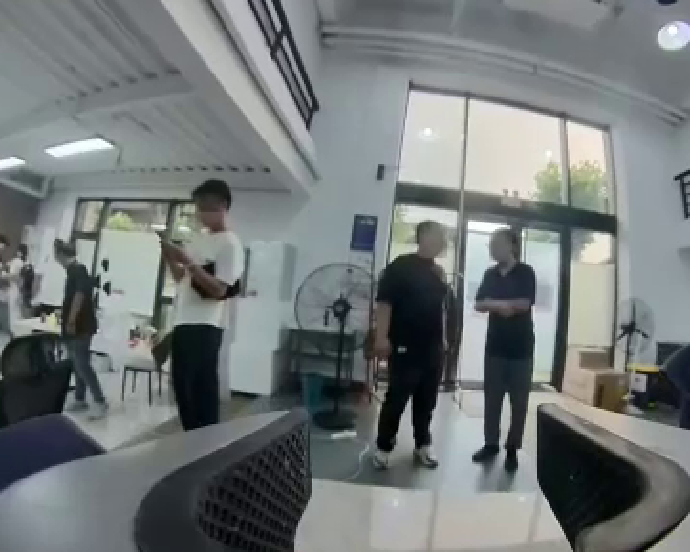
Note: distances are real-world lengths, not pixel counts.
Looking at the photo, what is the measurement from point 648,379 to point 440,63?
16.900 feet

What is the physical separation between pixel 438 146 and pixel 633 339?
380.2 cm

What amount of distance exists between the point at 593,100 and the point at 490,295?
4.266m

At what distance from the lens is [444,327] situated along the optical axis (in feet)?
5.877

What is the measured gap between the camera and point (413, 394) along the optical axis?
1.842m

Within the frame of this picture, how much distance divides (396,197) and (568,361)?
10.516ft

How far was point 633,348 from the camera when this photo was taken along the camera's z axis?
2.464 metres

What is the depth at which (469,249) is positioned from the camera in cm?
351.6

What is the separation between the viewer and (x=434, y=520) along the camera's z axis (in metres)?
0.447

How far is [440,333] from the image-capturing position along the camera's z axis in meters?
1.762

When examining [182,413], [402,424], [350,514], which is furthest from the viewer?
[402,424]

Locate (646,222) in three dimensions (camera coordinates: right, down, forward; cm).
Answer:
(440.2, -80.4, 275.6)

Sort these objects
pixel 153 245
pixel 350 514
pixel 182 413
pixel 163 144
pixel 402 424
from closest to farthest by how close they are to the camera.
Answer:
pixel 350 514
pixel 182 413
pixel 402 424
pixel 163 144
pixel 153 245

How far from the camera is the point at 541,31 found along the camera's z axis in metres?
2.945

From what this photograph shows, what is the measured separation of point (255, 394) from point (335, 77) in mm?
4146

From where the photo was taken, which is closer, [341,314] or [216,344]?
[216,344]

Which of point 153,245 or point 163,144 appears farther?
point 153,245

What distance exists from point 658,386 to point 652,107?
438.6 cm

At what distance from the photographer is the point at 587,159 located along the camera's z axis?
3286mm

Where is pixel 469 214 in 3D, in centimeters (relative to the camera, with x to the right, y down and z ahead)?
(161.7, -82.3, 351.5)

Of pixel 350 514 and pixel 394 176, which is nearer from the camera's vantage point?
pixel 350 514

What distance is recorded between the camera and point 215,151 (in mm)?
3196

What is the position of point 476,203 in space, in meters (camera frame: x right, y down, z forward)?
(1.728, -0.987, 3.497)
